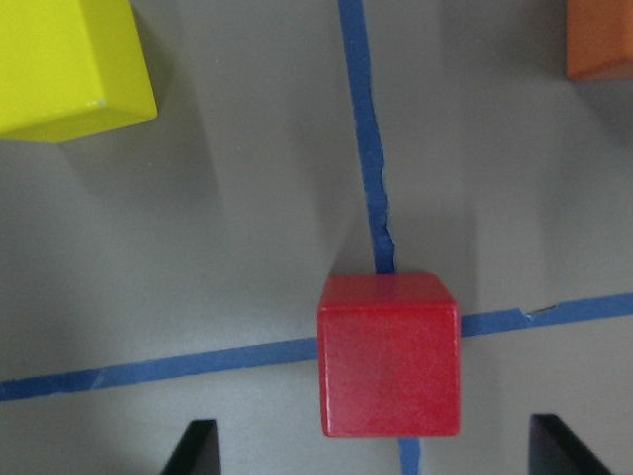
Query: Based on this photo, what's the distance between the red block @ (389,354) and point (538,292)? Answer in a sentence.
Result: It comes to 84 mm.
Query: Not the pixel distance, the real one: how far is point (578,386) from point (73,450)? Tell me briefly.
Result: Approximately 233 mm.
Query: In this picture, how far from the camera is the red block @ (389,354)? Tell me briefly.
Result: Roughly 174 mm from the viewpoint.
Query: How far is it from point (113,254) over to point (121,213)? Tell me briefly.
Result: Around 19 mm.
